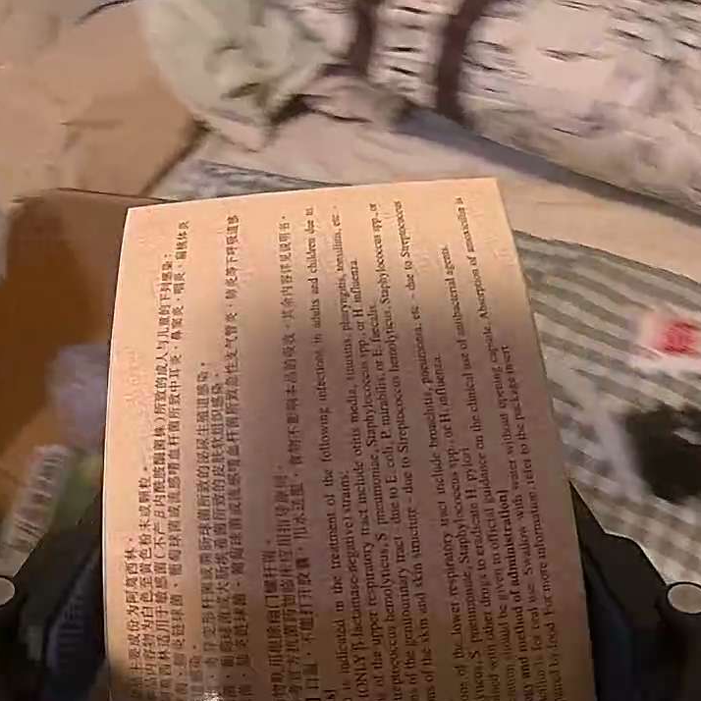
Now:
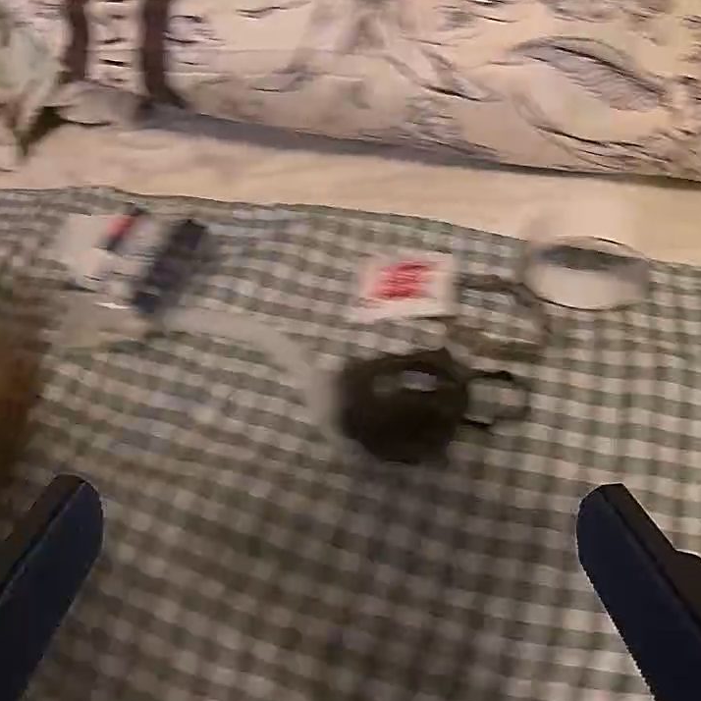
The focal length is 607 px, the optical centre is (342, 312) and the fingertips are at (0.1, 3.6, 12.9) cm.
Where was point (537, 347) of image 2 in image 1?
out of view
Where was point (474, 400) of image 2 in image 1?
out of view
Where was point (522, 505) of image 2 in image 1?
out of view
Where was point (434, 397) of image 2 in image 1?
out of view
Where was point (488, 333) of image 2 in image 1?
out of view
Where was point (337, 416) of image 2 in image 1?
[626, 456]
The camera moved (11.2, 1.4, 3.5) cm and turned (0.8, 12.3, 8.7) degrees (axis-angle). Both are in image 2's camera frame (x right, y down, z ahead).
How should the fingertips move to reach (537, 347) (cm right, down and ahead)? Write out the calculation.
Match in image 1: out of view, so can't triangulate
Estimated depth ≈ 34.8 cm
Right of the camera ≈ 11.6 cm
Down from the camera ≈ 2.1 cm
From the fingertips = (right, down, depth) − fingertips = (11.6, 2.1, 34.8) − (0.1, 3.6, 12.9) = (11.5, -1.5, 21.9) cm
Between the fingers? no
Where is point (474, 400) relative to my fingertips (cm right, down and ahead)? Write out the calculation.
Match in image 1: out of view, so can't triangulate
Estimated depth ≈ 32.9 cm
Right of the camera ≈ 7.3 cm
Down from the camera ≈ 4.9 cm
From the fingertips = (right, down, depth) − fingertips = (7.3, 4.9, 32.9) − (0.1, 3.6, 12.9) = (7.2, 1.3, 20.0) cm
Between the fingers? no
